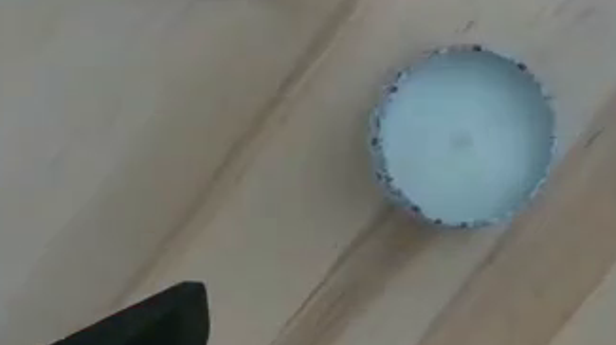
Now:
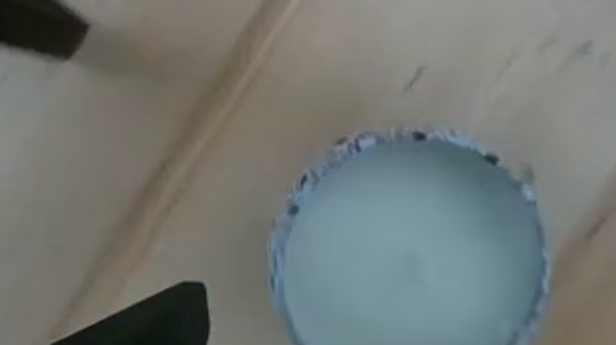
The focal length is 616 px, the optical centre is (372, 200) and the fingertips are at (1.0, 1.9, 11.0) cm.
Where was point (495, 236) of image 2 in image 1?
[521, 118]
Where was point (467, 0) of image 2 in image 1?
out of view
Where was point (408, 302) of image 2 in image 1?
[462, 158]
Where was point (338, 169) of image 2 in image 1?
[424, 66]
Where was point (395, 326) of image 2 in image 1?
[452, 174]
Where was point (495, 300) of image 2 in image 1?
[519, 159]
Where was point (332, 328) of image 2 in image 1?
[411, 171]
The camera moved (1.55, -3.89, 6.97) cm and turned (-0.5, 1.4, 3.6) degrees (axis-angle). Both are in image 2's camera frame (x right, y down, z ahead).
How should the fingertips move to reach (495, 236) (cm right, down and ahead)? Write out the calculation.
Match in image 1: (521, 118)
Lens distortion: small
Without the rotation = (521, 118) rotated by (0.5, -1.4, -3.6) degrees = (500, 104)
Shift in y = 104 - 236 = -132 px
Pixels from centre = 104 - 200 = -96 px
Depth = (focal length * move down - pixels from centre * move ahead) / shift = (616 * (-3.89) - (-96) * 6.97) / (-132) = (-2396.24 - (-669.12)) / (-132) = -1727.12 / (-132) = 13.1 cm
Right of the camera = (x - centre x) * depth / focal length = (495 - 372) * 13.1 / 616 = 2.6 cm
Down from the camera = (y - centre y) * depth / focal length = (236 - 200) * 13.1 / 616 = 0.8 cm
From the fingertips = (right, down, depth) - fingertips = (2.6, 0.8, 13.1) - (1.0, 1.9, 11.0) = (1.6, -1.1, 2.1) cm
Is that point where the fingertips would close? no
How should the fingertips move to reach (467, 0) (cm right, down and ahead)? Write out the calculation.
Match in image 1: out of view, so can't triangulate
Depth by eye ≈ 16.0 cm
Right of the camera = (x - centre x) * depth / focal length = (467 - 372) * 16.0 / 616 = 2.5 cm
Down from the camera = (y - centre y) * depth / focal length = (0 - 200) * 16.0 / 616 = -5.2 cm
From the fingertips = (right, down, depth) - fingertips = (2.5, -5.2, 16.0) - (1.0, 1.9, 11.0) = (1.5, -7.1, 5.0) cm
Is that point where the fingertips would close? no
